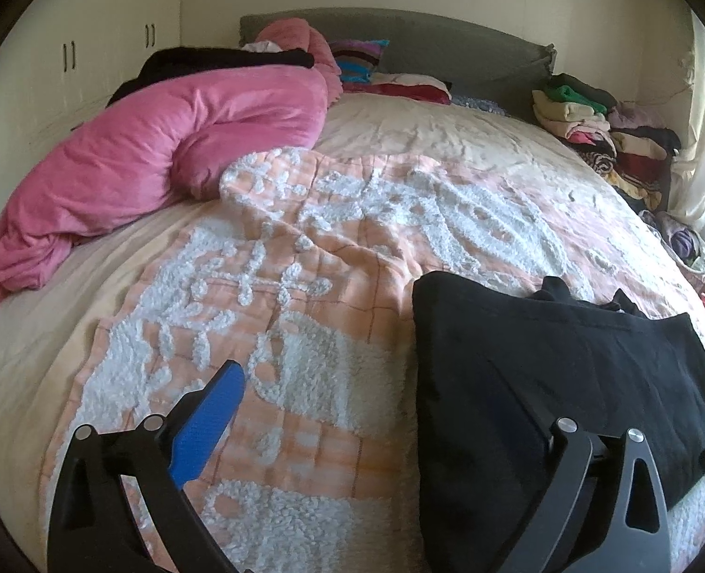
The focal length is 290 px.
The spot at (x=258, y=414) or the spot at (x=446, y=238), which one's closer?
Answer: Comparing the spot at (x=446, y=238) with the spot at (x=258, y=414), the nearer to the camera is the spot at (x=258, y=414).
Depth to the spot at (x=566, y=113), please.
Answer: The camera is separated from the spot at (x=566, y=113) by 97.6 centimetres.
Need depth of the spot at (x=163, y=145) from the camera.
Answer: The camera is separated from the spot at (x=163, y=145) by 31.1 centimetres.
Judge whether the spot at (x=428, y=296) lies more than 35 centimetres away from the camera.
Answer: no
